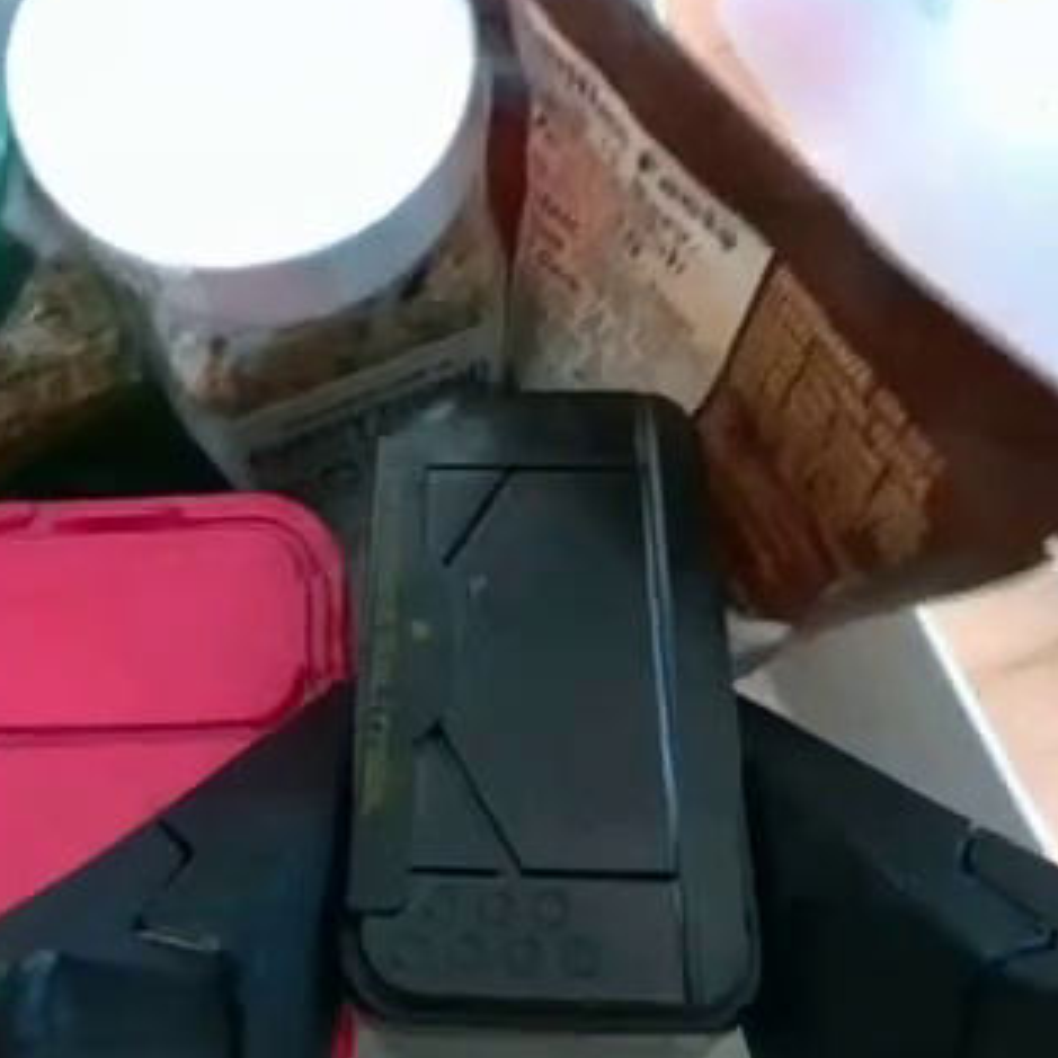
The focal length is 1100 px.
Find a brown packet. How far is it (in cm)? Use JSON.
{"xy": [752, 326], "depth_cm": 9.6}
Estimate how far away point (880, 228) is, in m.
0.203
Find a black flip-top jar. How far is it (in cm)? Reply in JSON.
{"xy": [539, 718], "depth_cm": 8.5}
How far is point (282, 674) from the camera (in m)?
0.111
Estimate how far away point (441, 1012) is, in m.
0.076
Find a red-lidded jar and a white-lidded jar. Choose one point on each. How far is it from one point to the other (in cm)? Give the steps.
Red-lidded jar: pixel (116, 684), depth ≈ 11.1 cm
White-lidded jar: pixel (245, 92), depth ≈ 10.0 cm
Offset across the image ≈ 5.8 cm
Depth offset = 11.1 − 10.0 = 1.1 cm
Straight-line distance = √(offset across the image² + depth offset²) = √(5.8² + 1.1²) = 5.9 cm
